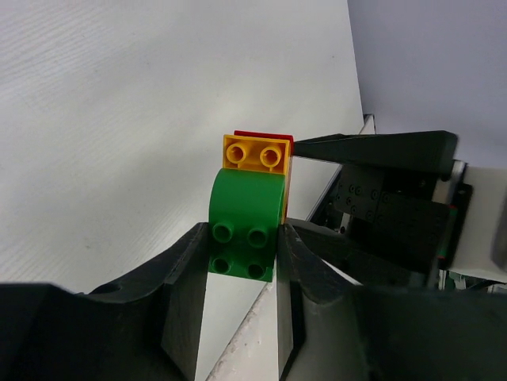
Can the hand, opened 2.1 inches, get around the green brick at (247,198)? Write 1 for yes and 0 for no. 1
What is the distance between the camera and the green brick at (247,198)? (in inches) 5.4
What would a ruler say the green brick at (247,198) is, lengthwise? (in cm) 4.9
